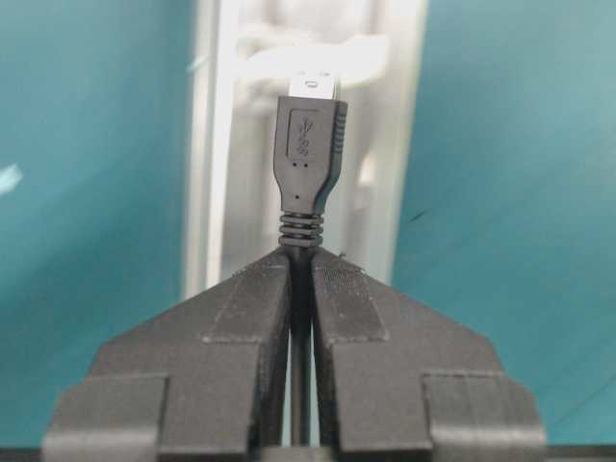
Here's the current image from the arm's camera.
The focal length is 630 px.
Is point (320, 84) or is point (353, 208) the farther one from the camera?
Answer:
point (353, 208)
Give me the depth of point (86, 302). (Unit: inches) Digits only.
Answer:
7.2
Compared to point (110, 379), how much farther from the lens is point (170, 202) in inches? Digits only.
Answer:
4.4
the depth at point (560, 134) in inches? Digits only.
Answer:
9.7
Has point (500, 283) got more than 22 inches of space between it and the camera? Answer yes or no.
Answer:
no
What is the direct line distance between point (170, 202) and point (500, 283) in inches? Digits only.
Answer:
5.5
